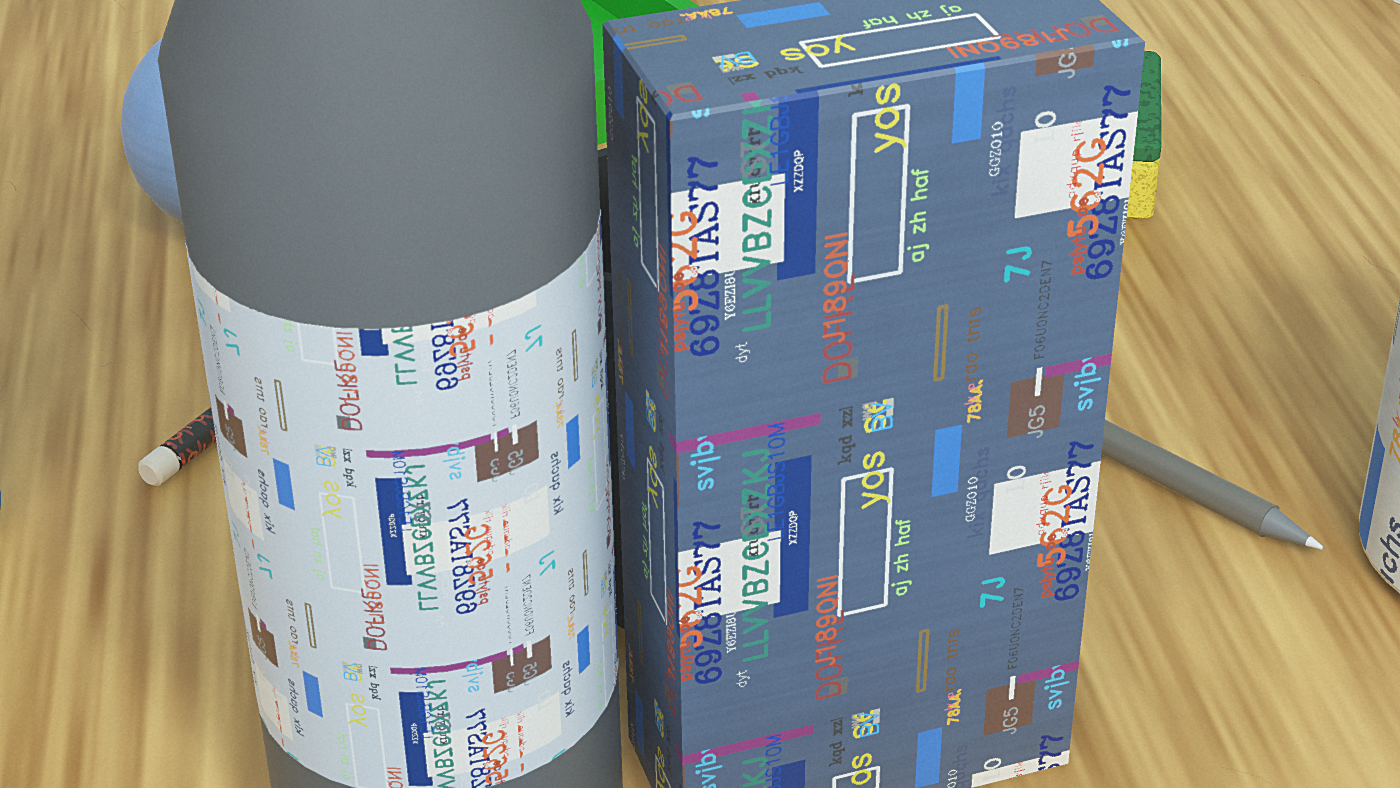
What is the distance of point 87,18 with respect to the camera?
2.793 ft

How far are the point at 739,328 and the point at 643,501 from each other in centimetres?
5.9

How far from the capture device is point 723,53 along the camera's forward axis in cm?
42.3

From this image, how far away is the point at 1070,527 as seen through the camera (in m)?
0.49

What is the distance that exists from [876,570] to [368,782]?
0.360 feet

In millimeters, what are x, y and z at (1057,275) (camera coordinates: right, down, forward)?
(68, -23, 450)

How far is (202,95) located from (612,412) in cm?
15.6

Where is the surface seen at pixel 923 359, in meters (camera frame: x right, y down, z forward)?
(0.043, -0.007, 0.451)

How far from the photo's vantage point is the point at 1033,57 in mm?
422

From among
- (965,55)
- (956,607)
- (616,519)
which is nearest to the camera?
(965,55)

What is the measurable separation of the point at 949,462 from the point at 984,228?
0.174 ft

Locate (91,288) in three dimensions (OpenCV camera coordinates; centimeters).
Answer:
(-18.1, -3.1, 70.0)

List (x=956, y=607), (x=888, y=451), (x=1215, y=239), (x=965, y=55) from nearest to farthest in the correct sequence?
(x=965, y=55), (x=888, y=451), (x=956, y=607), (x=1215, y=239)

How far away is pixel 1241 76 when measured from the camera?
80.5 cm

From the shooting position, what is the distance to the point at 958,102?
42.1 centimetres

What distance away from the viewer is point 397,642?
0.44 meters

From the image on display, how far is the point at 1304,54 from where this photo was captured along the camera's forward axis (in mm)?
818

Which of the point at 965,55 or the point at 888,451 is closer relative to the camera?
the point at 965,55

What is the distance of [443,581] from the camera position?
0.44 m

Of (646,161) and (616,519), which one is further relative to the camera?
(616,519)

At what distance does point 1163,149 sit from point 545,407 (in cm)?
38.8

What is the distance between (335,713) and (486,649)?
1.36 inches

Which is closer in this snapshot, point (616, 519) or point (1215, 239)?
point (616, 519)
